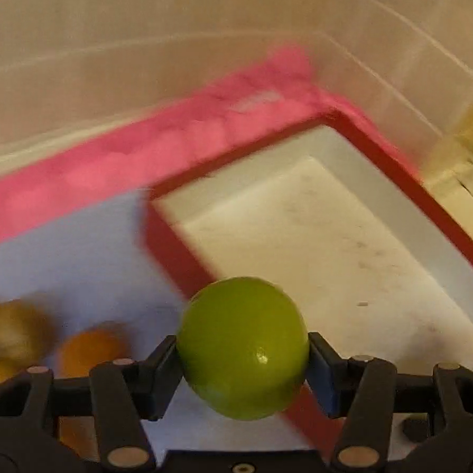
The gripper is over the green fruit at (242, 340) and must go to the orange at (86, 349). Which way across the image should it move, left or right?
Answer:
Left.
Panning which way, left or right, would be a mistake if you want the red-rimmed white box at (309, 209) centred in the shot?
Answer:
Left.
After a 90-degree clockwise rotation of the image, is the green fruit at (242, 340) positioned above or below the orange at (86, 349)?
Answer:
Below.
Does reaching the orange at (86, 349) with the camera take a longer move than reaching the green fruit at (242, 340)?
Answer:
Yes.
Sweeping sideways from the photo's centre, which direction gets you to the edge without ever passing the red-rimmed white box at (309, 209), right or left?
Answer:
Left.
